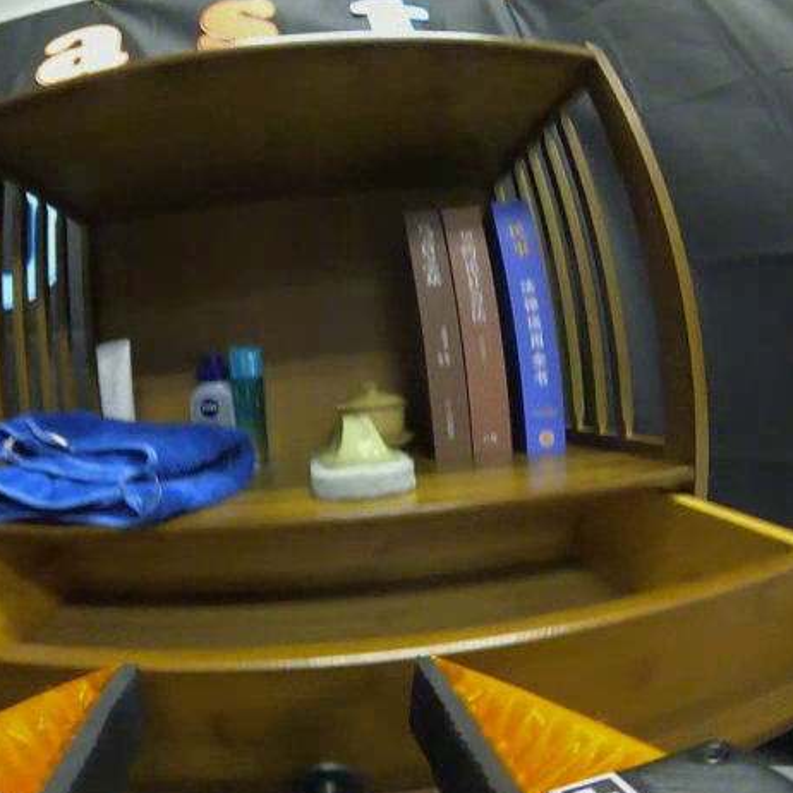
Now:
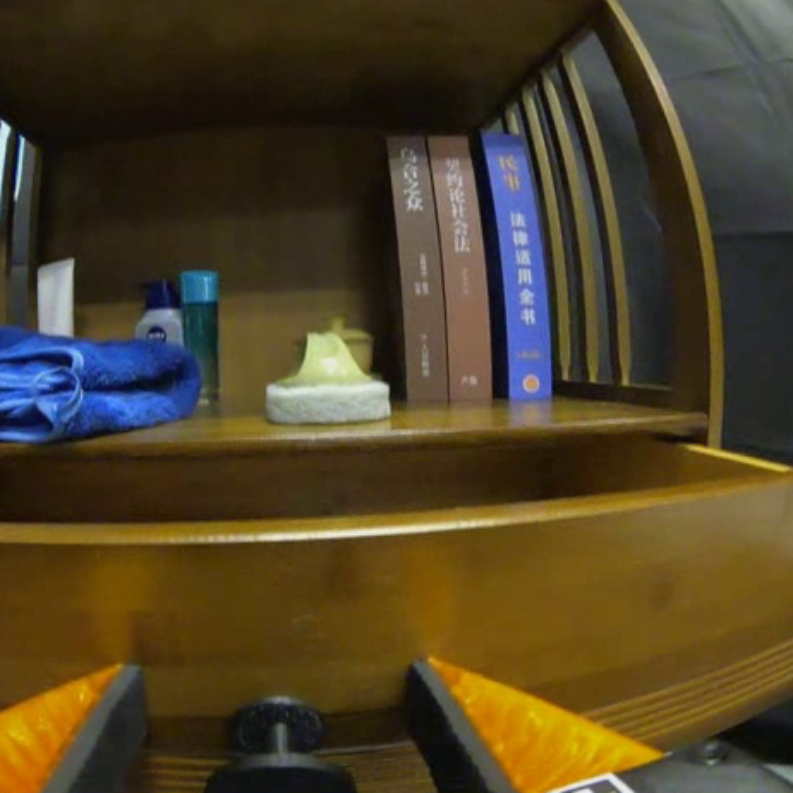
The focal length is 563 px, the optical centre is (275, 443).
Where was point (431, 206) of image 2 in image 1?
[448, 279]
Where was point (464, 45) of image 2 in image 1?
[467, 115]
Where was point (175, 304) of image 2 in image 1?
[225, 378]
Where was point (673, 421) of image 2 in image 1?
[665, 477]
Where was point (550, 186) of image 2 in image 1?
[556, 238]
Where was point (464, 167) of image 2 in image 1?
[476, 237]
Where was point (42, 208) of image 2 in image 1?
[92, 283]
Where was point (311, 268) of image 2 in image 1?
[344, 334]
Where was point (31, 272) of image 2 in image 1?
[90, 346]
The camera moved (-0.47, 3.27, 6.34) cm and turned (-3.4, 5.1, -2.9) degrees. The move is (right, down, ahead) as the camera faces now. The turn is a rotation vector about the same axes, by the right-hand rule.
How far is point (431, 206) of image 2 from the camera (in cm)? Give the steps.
Match in image 1: (448, 279)
Lens distortion: too large to triangulate
Depth ≈ 42.4 cm
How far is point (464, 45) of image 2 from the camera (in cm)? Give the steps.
Match in image 1: (467, 115)
Lens distortion: too large to triangulate
Depth ≈ 35.7 cm
